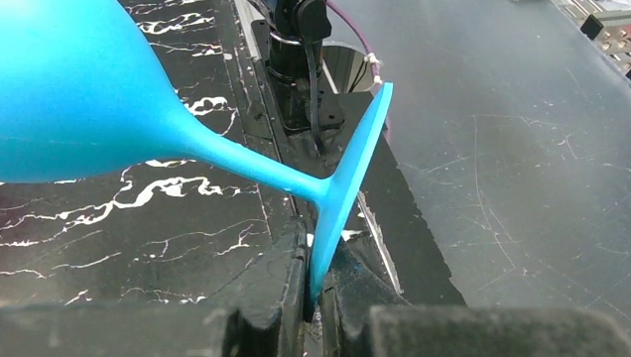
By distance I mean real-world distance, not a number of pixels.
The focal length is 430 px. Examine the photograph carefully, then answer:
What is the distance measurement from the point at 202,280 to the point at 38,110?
0.277 metres

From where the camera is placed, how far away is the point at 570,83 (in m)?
0.574

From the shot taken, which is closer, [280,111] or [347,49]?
[280,111]

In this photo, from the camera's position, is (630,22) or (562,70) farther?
(630,22)

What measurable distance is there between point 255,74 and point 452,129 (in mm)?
244

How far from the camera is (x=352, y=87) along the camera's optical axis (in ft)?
1.745

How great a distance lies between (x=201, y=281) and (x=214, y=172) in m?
0.115

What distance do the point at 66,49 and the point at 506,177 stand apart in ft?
1.473

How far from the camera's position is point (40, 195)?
39.7cm

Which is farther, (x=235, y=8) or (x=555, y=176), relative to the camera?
(x=235, y=8)

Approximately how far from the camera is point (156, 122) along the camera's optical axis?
12.5 cm

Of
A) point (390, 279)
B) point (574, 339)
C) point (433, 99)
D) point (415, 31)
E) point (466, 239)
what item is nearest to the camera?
point (574, 339)

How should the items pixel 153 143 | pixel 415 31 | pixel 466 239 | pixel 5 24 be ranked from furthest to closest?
pixel 415 31, pixel 466 239, pixel 153 143, pixel 5 24

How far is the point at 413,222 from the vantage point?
1.364 feet

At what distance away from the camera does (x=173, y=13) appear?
577 mm

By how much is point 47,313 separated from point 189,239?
0.366 m

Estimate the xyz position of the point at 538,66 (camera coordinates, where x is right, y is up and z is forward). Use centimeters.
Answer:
(31.0, 15.5, 58.9)

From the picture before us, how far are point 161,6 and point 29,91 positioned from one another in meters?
0.542

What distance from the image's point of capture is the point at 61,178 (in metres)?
0.126

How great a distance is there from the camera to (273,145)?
460 mm

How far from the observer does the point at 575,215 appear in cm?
44.3

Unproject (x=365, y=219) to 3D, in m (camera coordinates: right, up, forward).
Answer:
(0.049, -0.040, 0.415)

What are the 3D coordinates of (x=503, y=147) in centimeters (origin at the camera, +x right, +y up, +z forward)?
(21.7, 3.6, 49.0)
